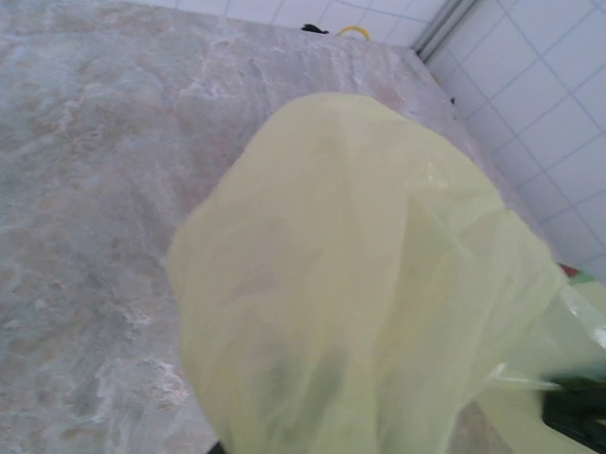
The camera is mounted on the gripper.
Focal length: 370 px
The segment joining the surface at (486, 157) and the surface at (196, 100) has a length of 43.1cm.
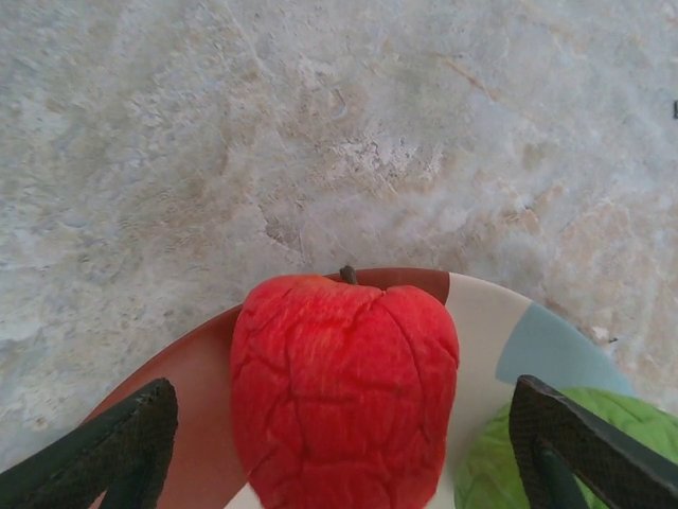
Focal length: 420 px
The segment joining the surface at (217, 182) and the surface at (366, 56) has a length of 7.6cm.
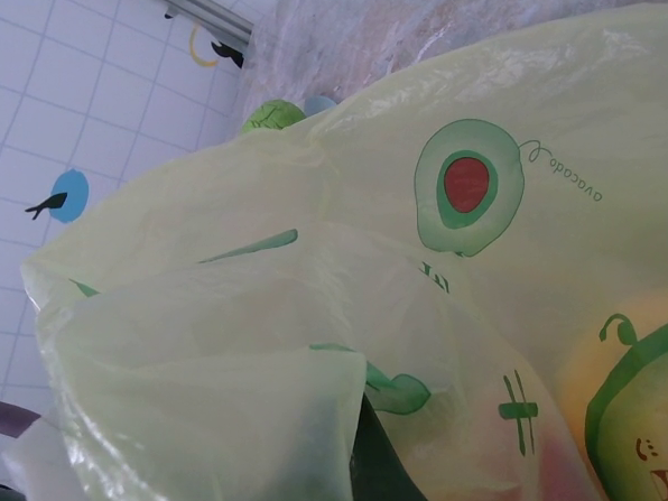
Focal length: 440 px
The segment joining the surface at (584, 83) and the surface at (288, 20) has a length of 51.1cm.
